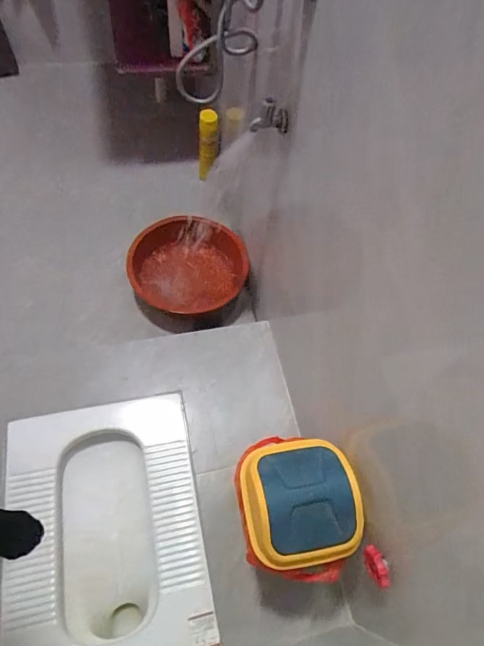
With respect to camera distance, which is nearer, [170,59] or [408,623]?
[408,623]

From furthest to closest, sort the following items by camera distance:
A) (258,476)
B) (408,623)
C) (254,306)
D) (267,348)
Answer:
(254,306)
(267,348)
(408,623)
(258,476)

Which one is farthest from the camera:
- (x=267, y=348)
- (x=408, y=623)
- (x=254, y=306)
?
(x=254, y=306)

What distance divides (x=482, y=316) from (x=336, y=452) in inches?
25.81

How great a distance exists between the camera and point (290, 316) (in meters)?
1.280

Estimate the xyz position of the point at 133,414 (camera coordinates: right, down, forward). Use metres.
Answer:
(-0.290, 0.242, 1.069)

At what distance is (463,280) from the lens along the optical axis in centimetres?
113.5

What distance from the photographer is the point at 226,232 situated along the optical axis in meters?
1.314

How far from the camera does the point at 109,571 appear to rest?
981 mm

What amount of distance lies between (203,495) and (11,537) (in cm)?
43.5

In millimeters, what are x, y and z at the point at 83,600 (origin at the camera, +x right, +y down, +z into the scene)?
(-382, 666, 956)

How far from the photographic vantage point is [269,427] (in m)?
1.072

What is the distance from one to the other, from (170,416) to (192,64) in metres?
1.055

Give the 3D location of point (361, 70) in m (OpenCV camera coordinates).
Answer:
(0.285, -0.605, 0.993)

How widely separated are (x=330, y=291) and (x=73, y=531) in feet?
3.147

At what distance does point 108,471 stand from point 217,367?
38.9 cm

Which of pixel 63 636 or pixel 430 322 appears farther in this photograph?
pixel 430 322

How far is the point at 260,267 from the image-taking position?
1.281 meters

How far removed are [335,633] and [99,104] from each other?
2.034 metres

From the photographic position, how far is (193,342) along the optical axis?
116.6cm

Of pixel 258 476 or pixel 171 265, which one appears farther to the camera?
pixel 171 265

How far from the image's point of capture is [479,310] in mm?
1113

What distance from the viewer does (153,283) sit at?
1.358 metres
